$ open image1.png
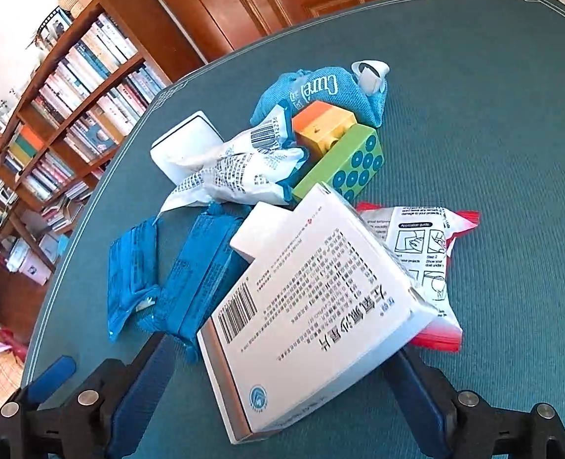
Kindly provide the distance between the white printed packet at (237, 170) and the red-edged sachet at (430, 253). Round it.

12 cm

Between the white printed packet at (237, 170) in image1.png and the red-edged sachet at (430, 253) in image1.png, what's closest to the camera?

the red-edged sachet

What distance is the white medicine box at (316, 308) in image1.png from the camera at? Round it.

10 cm

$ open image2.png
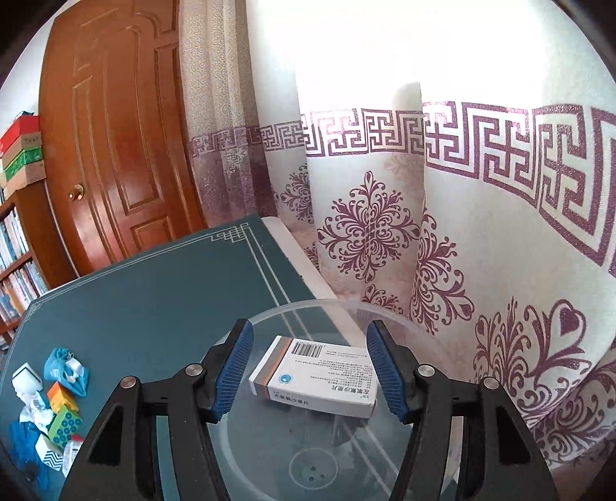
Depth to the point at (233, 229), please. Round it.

48 cm

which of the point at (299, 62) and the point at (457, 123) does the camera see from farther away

the point at (299, 62)

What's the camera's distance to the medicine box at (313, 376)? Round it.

17 cm

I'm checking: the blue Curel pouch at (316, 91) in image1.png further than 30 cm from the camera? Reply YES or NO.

NO

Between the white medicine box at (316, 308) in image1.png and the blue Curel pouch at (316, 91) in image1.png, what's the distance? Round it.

16 cm

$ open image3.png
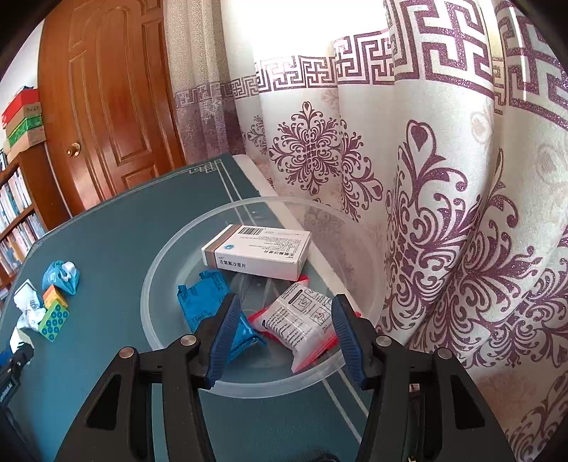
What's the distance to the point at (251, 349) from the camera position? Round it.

16 cm

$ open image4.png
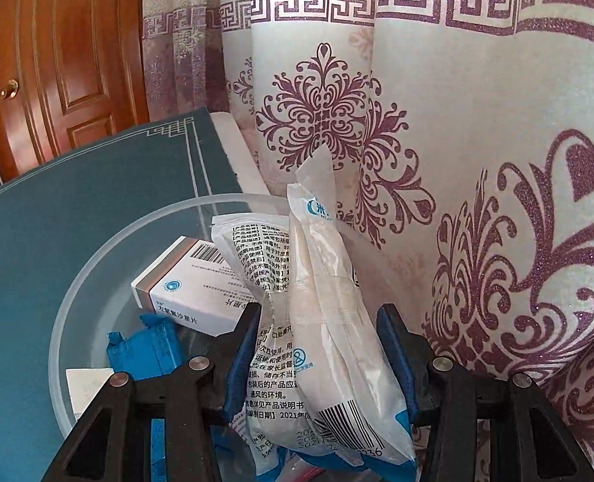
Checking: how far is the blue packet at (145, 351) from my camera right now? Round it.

13 cm

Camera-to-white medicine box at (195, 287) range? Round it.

16 cm

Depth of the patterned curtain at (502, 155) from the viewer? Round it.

6 cm

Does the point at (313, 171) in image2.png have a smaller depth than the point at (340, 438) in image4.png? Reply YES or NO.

NO

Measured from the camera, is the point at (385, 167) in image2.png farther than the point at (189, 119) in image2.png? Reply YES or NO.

NO

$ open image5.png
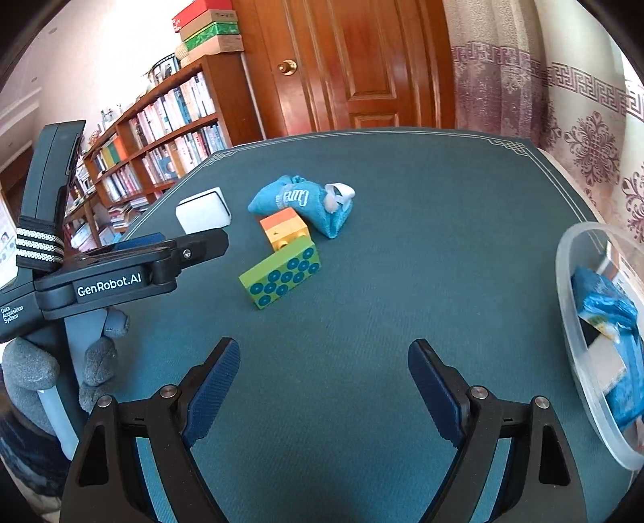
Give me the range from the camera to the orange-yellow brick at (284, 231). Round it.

19 cm

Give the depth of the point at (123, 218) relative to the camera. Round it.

140 cm

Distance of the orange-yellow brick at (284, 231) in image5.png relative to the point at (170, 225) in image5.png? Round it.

25 cm

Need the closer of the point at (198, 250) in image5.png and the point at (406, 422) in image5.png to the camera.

the point at (406, 422) in image5.png

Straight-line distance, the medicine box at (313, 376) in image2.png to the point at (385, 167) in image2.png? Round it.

23 cm

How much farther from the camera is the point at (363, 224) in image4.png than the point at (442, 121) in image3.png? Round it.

13 cm

